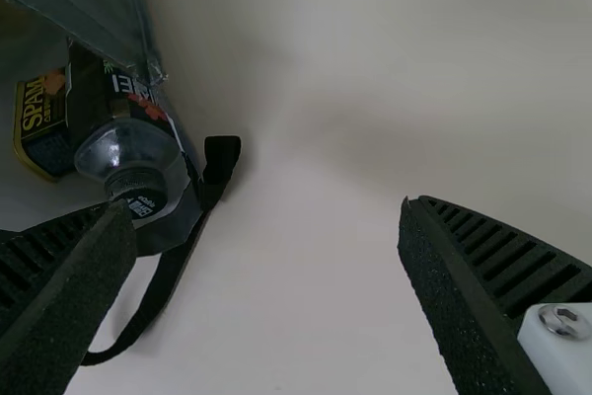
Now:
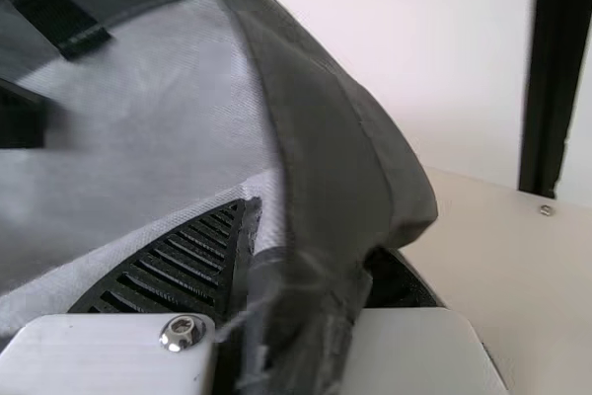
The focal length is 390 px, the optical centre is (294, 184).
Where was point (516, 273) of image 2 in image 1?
[491, 84]
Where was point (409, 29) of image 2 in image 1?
out of view
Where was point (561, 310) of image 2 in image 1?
[562, 143]
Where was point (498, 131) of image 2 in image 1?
out of view
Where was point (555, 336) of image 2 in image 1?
[544, 188]
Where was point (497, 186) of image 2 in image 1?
out of view
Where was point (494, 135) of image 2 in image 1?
out of view
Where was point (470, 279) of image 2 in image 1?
[411, 104]
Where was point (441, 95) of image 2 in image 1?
out of view
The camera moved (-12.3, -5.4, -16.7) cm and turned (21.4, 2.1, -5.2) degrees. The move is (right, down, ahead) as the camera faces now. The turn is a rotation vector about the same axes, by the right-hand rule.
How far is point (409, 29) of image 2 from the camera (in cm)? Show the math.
Same point in image 1: out of view, so can't triangulate
Estimated depth ≈ 39.0 cm
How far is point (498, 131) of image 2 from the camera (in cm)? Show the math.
Same point in image 1: out of view, so can't triangulate
Estimated depth ≈ 41.6 cm
